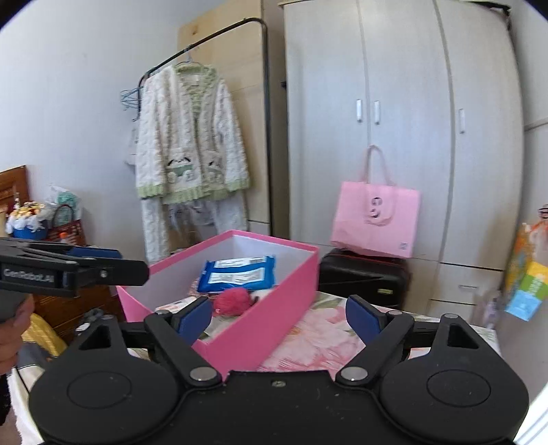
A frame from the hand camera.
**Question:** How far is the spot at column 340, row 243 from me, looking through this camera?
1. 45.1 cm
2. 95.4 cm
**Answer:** 2. 95.4 cm

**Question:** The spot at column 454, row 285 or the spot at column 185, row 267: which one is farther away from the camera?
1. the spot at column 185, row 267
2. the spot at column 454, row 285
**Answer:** 2. the spot at column 454, row 285

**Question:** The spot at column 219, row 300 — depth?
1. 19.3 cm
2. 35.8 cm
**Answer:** 2. 35.8 cm

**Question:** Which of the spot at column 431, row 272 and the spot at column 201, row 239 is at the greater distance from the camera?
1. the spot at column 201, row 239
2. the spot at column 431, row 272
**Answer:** 1. the spot at column 201, row 239

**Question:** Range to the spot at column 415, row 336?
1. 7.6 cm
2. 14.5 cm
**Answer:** 1. 7.6 cm

